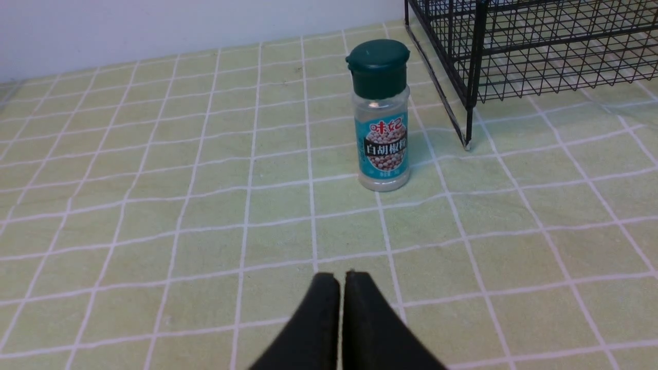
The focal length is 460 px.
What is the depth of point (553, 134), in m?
0.363
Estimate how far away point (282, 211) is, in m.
0.336
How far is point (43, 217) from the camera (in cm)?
36.2
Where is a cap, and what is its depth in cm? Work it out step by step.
Position in the image: (378, 58)
Endpoints: (373, 40), (389, 97)
Apparent size = sqrt((389 - 373)**2 + (97 - 40)**2) = 59 px
Actual size ~ 3.8 cm
Depth = focal length * actual size / apparent size = 460 * 3.8 / 59 = 29.6 cm
